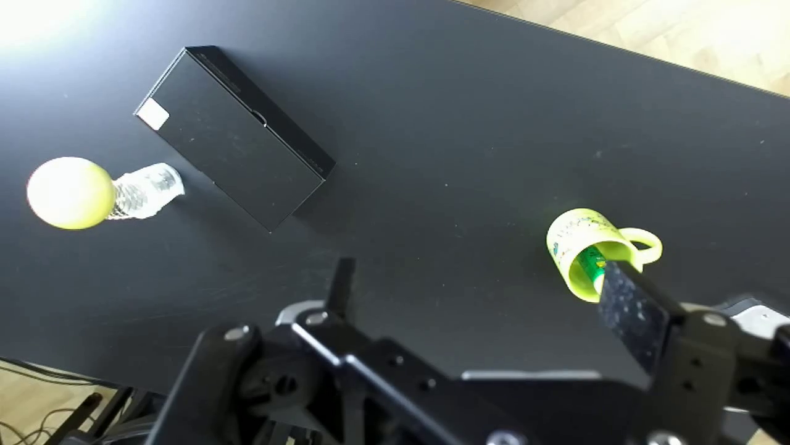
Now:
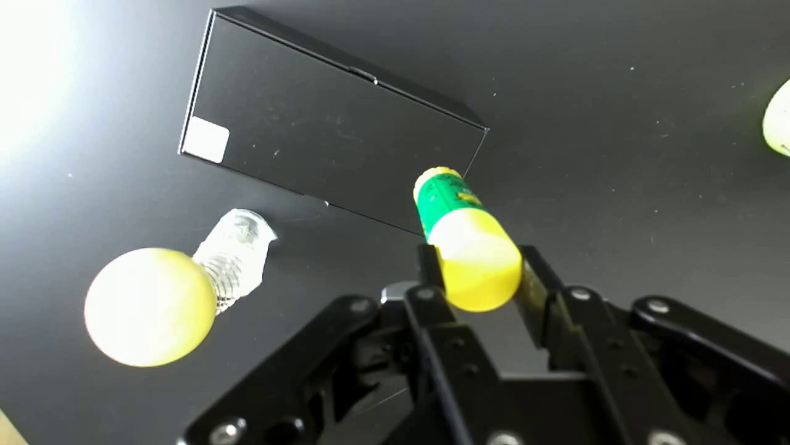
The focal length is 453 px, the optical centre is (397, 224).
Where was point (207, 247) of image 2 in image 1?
[128, 177]
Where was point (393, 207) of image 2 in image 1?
[252, 202]
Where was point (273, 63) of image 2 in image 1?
[209, 90]
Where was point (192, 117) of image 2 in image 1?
[150, 98]
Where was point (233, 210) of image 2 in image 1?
[162, 163]
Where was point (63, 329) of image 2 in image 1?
[11, 192]
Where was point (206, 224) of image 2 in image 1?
[141, 164]
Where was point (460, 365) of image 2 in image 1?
on the gripper
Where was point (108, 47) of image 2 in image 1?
[125, 33]
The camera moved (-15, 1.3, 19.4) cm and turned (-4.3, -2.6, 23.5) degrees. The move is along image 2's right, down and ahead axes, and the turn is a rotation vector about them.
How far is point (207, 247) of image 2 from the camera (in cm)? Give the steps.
Same point in image 1: (128, 177)
Lens distortion: small
Corrected for the turn = (128, 177) rotated by (4.3, 2.6, -23.5) degrees = (151, 250)
Disparity in x = 151 - 207 = -56 px
Pixels from centre = 151 - 397 = -246 px
Depth = (focal length · move right - pixels from centre · move ahead) / disparity = (453 · (-15) - (-246) · 19.4) / (-56) = (-6795 - (-4772.4)) / (-56) = -2022.6 / (-56) = 36.1 cm
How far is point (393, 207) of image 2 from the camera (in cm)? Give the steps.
Same point in image 1: (252, 202)
Lens distortion: small
Corrected for the turn = (252, 202) rotated by (4.3, 2.6, -23.5) degrees = (270, 224)
Disparity in x = 270 - 393 = -123 px
Pixels from centre = 270 - 397 = -127 px
Depth = (focal length · move right - pixels from centre · move ahead) / disparity = (453 · (-15) - (-127) · 19.4) / (-123) = (-6795 - (-2463.8)) / (-123) = -4331.2 / (-123) = 35.2 cm
